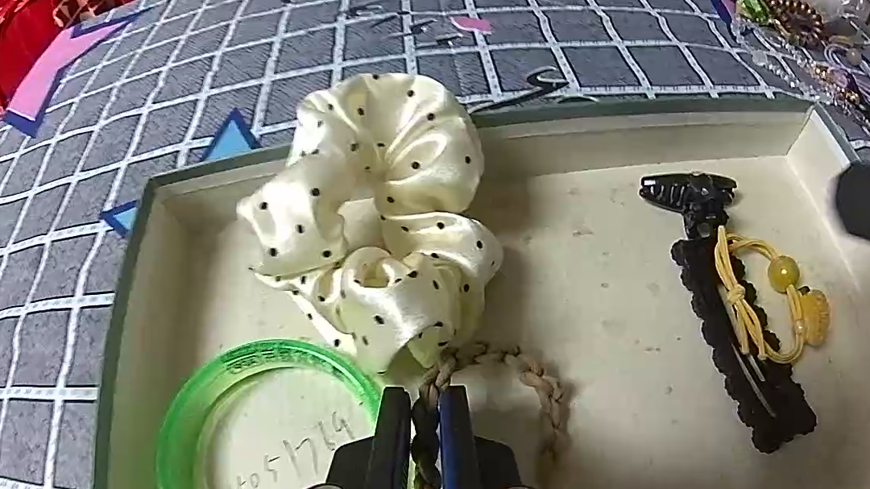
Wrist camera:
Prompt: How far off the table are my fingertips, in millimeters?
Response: 20 mm

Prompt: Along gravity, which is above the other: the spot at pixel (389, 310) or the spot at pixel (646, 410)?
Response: the spot at pixel (389, 310)

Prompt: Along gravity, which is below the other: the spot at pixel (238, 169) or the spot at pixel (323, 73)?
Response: the spot at pixel (323, 73)

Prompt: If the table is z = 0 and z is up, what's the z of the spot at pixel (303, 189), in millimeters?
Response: 53 mm

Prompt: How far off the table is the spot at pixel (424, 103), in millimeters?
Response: 48 mm

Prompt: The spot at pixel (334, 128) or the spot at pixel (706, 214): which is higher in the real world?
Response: the spot at pixel (334, 128)

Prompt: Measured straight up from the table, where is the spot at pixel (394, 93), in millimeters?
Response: 48 mm

